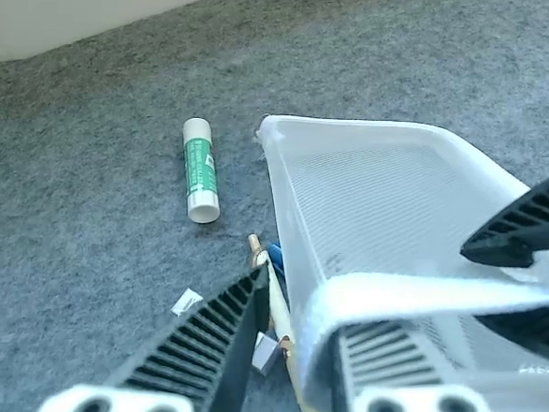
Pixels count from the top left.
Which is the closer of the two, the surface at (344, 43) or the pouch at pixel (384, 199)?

Should be the pouch at pixel (384, 199).

